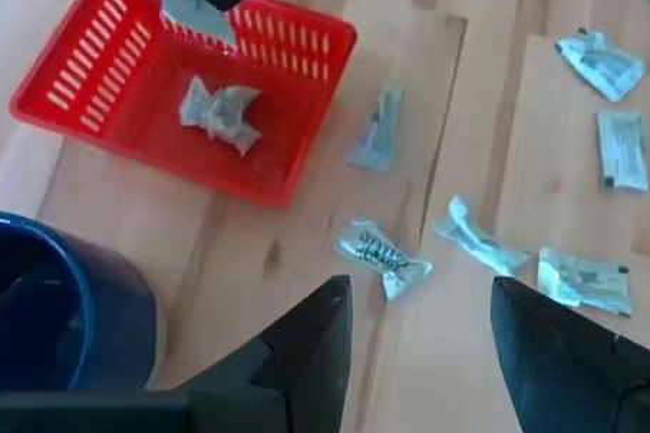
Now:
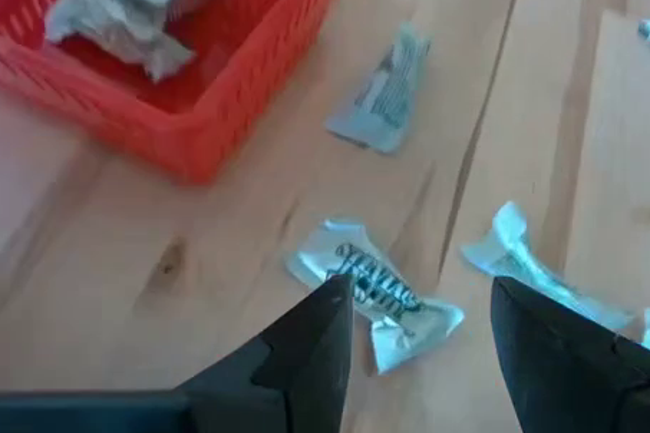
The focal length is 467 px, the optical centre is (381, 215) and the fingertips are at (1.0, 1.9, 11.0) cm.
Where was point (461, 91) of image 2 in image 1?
[426, 121]
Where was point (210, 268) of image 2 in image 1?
[293, 255]
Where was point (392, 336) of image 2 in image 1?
[393, 281]
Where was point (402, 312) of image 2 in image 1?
[398, 267]
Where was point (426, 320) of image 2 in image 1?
[412, 270]
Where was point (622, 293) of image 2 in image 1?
[529, 240]
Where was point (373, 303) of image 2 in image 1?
[382, 264]
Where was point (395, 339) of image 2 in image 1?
[395, 282]
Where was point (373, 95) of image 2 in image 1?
[371, 138]
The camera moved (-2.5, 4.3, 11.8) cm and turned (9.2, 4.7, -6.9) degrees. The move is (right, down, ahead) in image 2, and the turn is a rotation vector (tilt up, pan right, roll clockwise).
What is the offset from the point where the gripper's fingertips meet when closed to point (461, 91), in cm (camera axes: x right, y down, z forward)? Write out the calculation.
Match in image 1: (426, 121)
Lens distortion: small
Corrected for the turn = (426, 121) rotated by (-9.2, -4.7, 6.9) degrees = (393, 201)
Disparity in y = 201 − 91 = 110 px
Pixels from centre = 201 − 215 = -14 px
Depth = (focal length × move down − pixels from centre × move ahead) ÷ disparity = (467 × 4.3 − (-14) × 11.8) ÷ 110 = (2008.1 − (-165.2)) ÷ 110 = 2173.3 ÷ 110 = 19.8 cm
Right of the camera = (x − centre x) × depth ÷ focal length = (461 − 381) × 19.8 ÷ 467 = 3.4 cm
Down from the camera = (y − centre y) × depth ÷ focal length = (91 − 215) × 19.8 ÷ 467 = -5.3 cm
From the fingertips = (right, down, depth) − fingertips = (3.4, -5.3, 19.8) − (1.0, 1.9, 11.0) = (2.4, -7.2, 8.8) cm
Between the fingers? no
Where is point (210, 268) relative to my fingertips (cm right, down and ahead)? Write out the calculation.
Match in image 1: (293, 255)
Lens distortion: small
Corrected for the turn = (293, 255) rotated by (-9.2, -4.7, 6.9) degrees = (241, 320)
Disparity in y = 320 − 268 = 52 px
Pixels from centre = 320 − 215 = 105 px
Depth = (focal length × move down − pixels from centre × move ahead) ÷ disparity = (467 × 4.3 − 105 × 11.8) ÷ 52 = (2008.1 − 1239) ÷ 52 = 769.1 ÷ 52 = 14.8 cm
Right of the camera = (x − centre x) × depth ÷ focal length = (210 − 381) × 14.8 ÷ 467 = -5.4 cm
Down from the camera = (y − centre y) × depth ÷ focal length = (268 − 215) × 14.8 ÷ 467 = 1.7 cm
From the fingertips = (right, down, depth) − fingertips = (-5.4, 1.7, 14.8) − (1.0, 1.9, 11.0) = (-6.4, -0.2, 3.8) cm
Between the fingers? no
